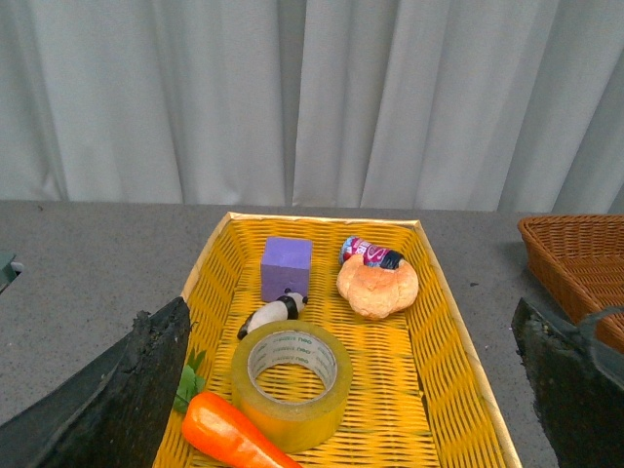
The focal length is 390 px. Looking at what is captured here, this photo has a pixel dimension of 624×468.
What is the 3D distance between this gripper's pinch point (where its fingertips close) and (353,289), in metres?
0.358

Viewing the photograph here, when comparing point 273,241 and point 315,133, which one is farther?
point 315,133

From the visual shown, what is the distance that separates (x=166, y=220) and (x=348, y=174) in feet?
1.060

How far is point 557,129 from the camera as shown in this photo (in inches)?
25.88

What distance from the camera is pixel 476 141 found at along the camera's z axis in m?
0.660

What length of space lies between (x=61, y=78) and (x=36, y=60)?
0.045 meters

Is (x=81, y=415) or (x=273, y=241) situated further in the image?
(x=273, y=241)

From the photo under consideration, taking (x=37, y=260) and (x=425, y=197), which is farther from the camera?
(x=425, y=197)

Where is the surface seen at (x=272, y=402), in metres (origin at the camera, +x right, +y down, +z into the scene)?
(-0.032, 0.134, 0.321)

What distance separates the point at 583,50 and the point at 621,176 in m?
0.248

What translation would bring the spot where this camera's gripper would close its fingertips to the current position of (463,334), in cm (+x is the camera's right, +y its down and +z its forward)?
(13.8, 7.4, 27.6)

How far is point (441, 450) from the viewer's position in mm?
342

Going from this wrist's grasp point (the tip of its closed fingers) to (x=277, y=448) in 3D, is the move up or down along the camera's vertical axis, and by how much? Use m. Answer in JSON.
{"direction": "down", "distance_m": 0.150}

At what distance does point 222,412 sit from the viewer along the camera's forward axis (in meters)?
0.312

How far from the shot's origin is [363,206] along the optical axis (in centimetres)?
72.1

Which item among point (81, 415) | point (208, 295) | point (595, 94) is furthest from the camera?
point (595, 94)

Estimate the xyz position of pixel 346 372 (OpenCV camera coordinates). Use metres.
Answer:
(0.032, 0.121, 0.352)

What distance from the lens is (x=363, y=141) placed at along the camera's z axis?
0.657 m

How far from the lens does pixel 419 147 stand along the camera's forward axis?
25.68 inches

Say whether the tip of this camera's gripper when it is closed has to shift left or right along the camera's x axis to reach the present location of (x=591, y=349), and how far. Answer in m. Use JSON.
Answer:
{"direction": "right", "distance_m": 0.045}

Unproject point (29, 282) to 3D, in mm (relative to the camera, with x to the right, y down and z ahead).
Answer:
(-377, 57, 516)

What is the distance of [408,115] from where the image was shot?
0.614 m

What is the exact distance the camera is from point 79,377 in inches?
2.73

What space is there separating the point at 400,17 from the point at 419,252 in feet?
1.065

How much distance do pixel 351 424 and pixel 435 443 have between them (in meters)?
0.077

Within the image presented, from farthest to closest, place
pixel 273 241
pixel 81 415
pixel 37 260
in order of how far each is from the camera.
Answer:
pixel 37 260 > pixel 273 241 > pixel 81 415

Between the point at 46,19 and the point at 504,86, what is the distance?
683 mm
